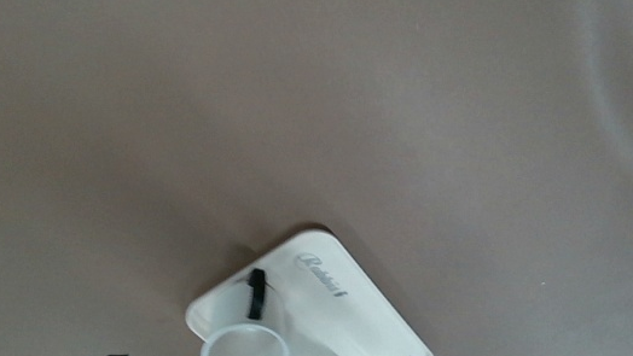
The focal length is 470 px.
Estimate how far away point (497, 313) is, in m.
0.644
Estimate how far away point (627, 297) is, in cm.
65.4
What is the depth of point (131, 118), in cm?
46.8
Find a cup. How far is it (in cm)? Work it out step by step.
Location: (244, 351)
Endpoints: (207, 337), (284, 326)
Span in the image = sqrt((284 - 207)^2 + (337 - 326)^2) = 78 px
Physical span ≈ 8.4 cm
Depth = focal length * physical span / span in the image = 470 * 8.4 / 78 = 50.6 cm
